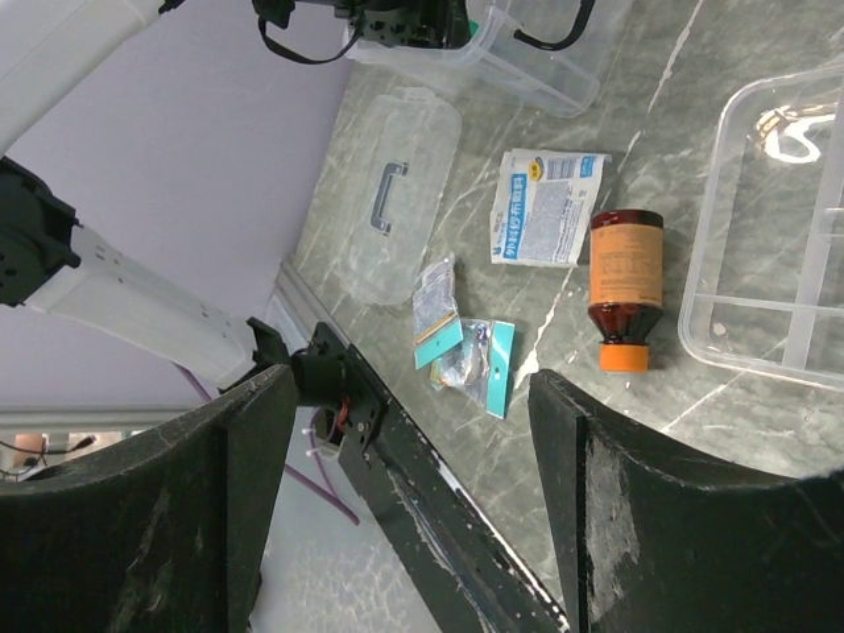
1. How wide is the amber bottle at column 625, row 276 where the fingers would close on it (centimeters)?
4.0 centimeters.
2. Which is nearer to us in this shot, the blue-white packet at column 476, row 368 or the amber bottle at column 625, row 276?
The amber bottle.
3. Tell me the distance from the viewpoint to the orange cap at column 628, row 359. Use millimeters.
311 millimeters.
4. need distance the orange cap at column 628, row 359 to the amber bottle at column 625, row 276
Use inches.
2.0 inches.
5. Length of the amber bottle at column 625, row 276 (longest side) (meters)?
0.097 meters.
